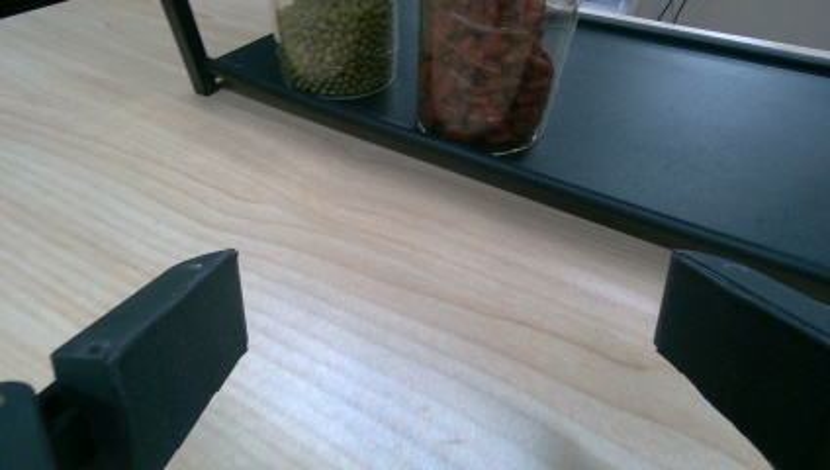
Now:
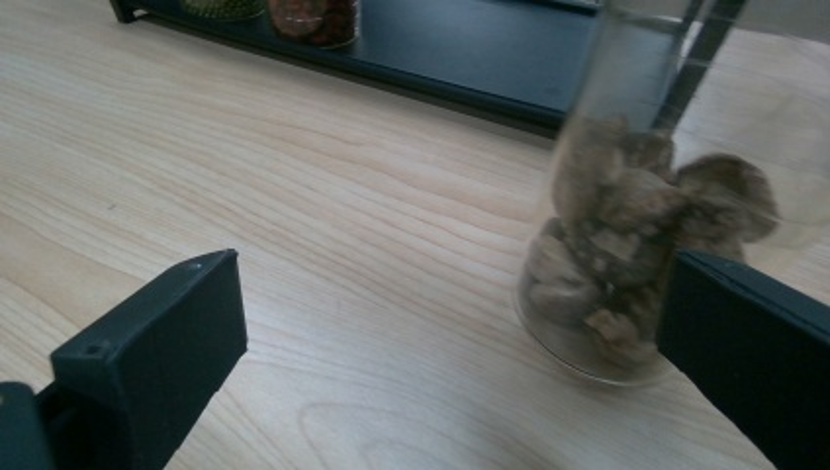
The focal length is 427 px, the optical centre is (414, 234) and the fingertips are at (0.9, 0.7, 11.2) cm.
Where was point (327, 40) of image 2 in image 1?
[510, 140]
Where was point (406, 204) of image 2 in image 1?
out of view
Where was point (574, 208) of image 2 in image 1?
out of view
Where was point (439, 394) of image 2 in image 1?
out of view
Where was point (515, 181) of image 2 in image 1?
out of view
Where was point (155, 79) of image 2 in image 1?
[266, 206]
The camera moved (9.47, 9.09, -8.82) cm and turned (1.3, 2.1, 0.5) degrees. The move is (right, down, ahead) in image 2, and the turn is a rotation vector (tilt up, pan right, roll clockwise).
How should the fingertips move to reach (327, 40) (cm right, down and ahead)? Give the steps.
Match in image 1: (510, 140)
Lens distortion: small
Without the rotation = (510, 140) rotated by (-1.3, -2.1, -0.5) degrees = (493, 150)
Disparity in x = 493 - 327 = 166 px
Pixels from centre = 493 - 414 = 79 px
Depth = (focal length * move right - pixels from centre * move ahead) / disparity = (427 * 9.47 - 79 * (-8.82)) / 166 = (4043.69 - (-696.78)) / 166 = 4740.47 / 166 = 28.6 cm
Right of the camera = (x - centre x) * depth / focal length = (327 - 414) * 28.6 / 427 = -5.8 cm
Down from the camera = (y - centre y) * depth / focal length = (40 - 234) * 28.6 / 427 = -13.0 cm
From the fingertips = (right, down, depth) - fingertips = (-5.8, -13.0, 28.6) - (0.9, 0.7, 11.2) = (-6.7, -13.7, 17.4) cm
Between the fingers? no
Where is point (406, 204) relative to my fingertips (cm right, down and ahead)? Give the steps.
Match in image 1: out of view, so can't triangulate
Depth by eye: about 19.1 cm
Right of the camera = (x - centre x) * depth / focal length = (406 - 414) * 19.1 / 427 = -0.4 cm
Down from the camera = (y - centre y) * depth / focal length = (204 - 234) * 19.1 / 427 = -1.3 cm
From the fingertips = (right, down, depth) - fingertips = (-0.4, -1.3, 19.1) - (0.9, 0.7, 11.2) = (-1.3, -2.0, 7.9) cm
Between the fingers? no
